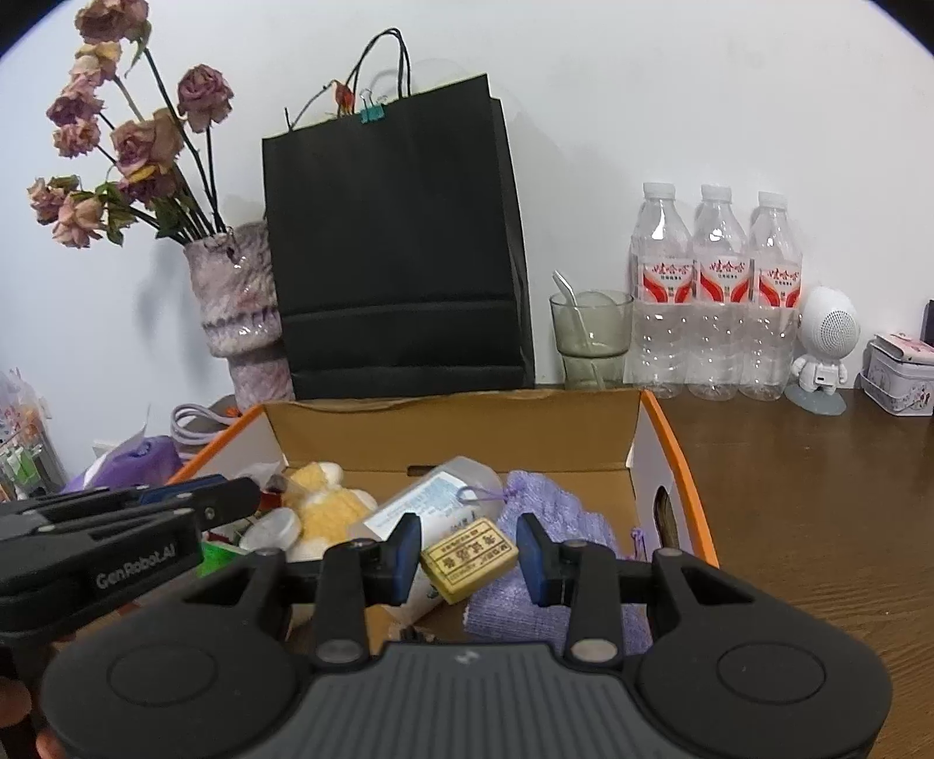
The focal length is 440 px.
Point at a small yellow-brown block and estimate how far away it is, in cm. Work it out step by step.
Pixel: (478, 554)
Edges: (431, 582), (505, 536)
Apparent span = √((505 − 431)² + (582 − 536)²) = 87 px
True span ≈ 2.8 cm
Depth = focal length × true span ÷ apparent span = 440 × 2.8 ÷ 87 = 14.2 cm
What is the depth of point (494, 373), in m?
0.39
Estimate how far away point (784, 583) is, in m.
0.20
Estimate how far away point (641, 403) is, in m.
0.29
